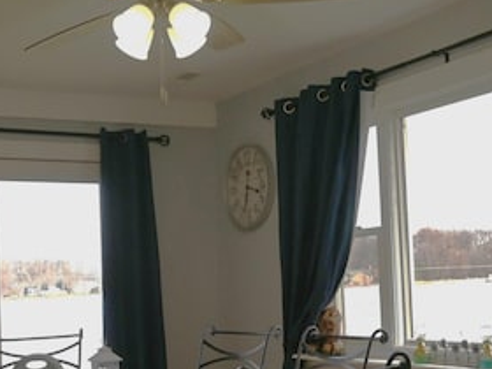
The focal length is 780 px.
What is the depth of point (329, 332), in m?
3.979
